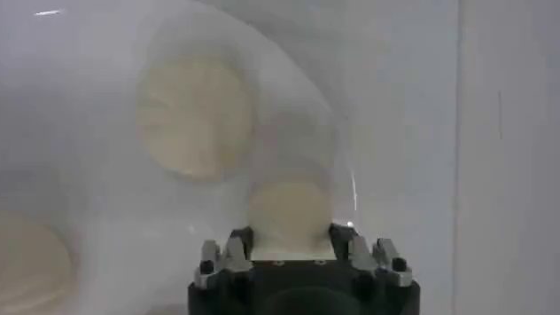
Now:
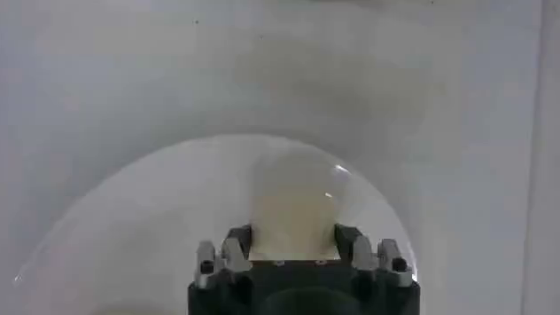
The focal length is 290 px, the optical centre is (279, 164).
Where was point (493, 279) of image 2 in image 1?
[425, 167]
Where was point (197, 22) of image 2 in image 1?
out of view
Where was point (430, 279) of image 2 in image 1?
[360, 166]
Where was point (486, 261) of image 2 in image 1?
[417, 149]
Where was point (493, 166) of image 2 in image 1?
[418, 50]
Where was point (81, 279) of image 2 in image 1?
out of view
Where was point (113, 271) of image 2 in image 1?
out of view
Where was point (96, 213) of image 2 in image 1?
out of view
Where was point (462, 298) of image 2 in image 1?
[395, 186]
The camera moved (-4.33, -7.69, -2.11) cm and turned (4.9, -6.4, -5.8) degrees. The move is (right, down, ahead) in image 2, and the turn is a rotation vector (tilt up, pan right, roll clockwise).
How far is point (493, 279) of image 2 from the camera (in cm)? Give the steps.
Match in image 1: (425, 167)
Lens distortion: small
With the camera's turn undone = (425, 167) rotated by (-4.9, 6.4, 5.8) degrees = (467, 210)
Disparity in y = 210 − 279 = -69 px
Pixels from centre = 210 − 164 = 46 px
Depth = (focal length × move down − pixels from centre × move ahead) ÷ disparity = (290 × (-7.69) − 46 × (-2.11)) ÷ (-69) = (-2230.1 − (-97.06)) ÷ (-69) = -2133.04 ÷ (-69) = 30.9 cm
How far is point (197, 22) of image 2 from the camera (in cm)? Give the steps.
Match in image 1: out of view, so can't triangulate
Depth by eye ≈ 22.2 cm
